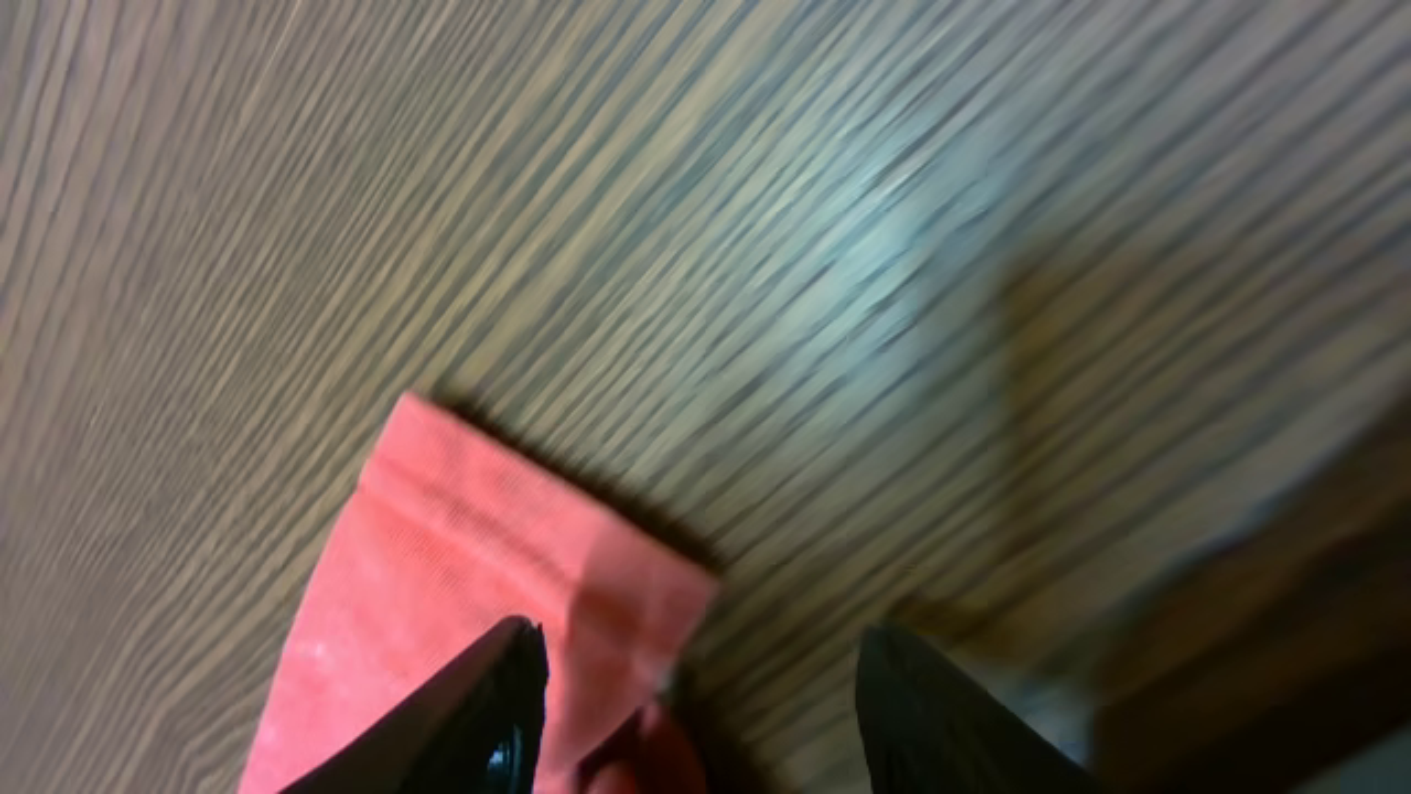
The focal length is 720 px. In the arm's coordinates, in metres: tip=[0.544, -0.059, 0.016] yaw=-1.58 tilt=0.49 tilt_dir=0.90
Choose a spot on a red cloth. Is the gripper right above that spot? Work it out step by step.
Red cloth: at (472, 541)
Going straight down, the gripper lands at: (753, 593)
Error right in the picture ≈ -0.050 m
Error up in the picture ≈ 0.004 m
Picture right, in the arm's axes = (cos(yaw), sin(yaw)) = (cos(-1.58), sin(-1.58)) = (-0.009, -1.000)
Picture up, in the arm's axes = (-sin(yaw), cos(yaw)) = (1.000, -0.009)
Move = error right * picture right + error up * picture up = -0.050 * (-0.009, -1.000) + 0.004 * (1.000, -0.009) = (0.004, 0.050) m
Target = tip + move = (0.544, -0.059) + (0.004, 0.050) = (0.548, -0.009) m
Distance to move = sqrt(0.004^2 + 0.050^2) = 0.050 m
Lined up (within 0.02 m)? 0.050 >= 0.02, so no
